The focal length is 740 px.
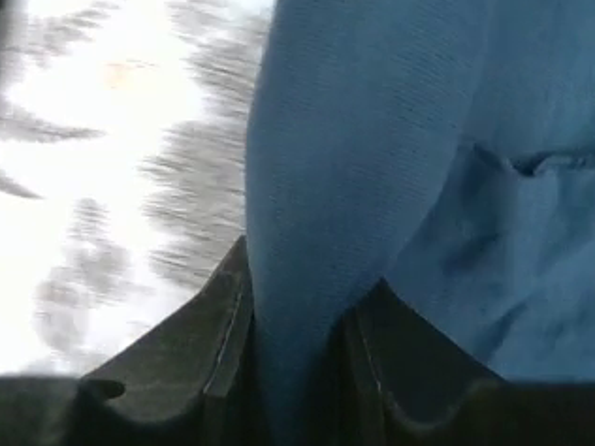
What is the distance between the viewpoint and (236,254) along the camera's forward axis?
0.132 meters

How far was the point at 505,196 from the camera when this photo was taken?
0.575 ft

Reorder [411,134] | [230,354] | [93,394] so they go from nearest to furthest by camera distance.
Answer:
[93,394], [230,354], [411,134]

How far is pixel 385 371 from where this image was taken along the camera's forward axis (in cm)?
8.3

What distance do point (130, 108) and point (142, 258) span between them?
1.69 inches

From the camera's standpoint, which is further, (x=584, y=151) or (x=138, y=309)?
(x=138, y=309)

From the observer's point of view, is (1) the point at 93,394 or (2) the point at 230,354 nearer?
(1) the point at 93,394

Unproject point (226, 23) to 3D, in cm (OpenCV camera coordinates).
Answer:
(-1.9, -5.5, 20.0)

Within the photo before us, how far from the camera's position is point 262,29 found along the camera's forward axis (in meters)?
0.198

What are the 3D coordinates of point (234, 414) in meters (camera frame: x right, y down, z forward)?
(-0.007, 0.020, 0.079)

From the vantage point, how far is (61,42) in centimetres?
21.1

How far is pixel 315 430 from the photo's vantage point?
0.340 feet

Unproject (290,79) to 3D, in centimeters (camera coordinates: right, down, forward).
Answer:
(-0.1, -2.1, 10.8)

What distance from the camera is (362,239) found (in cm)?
11.2

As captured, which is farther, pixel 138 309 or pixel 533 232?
pixel 138 309

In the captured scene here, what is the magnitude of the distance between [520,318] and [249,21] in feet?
0.344

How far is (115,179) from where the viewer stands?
21.2cm

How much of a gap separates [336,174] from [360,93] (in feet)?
0.041

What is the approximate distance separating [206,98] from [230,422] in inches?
5.55

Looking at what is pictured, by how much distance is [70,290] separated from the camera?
8.58 inches

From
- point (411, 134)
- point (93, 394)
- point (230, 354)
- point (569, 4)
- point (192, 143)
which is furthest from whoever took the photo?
point (192, 143)

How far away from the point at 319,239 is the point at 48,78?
137 millimetres
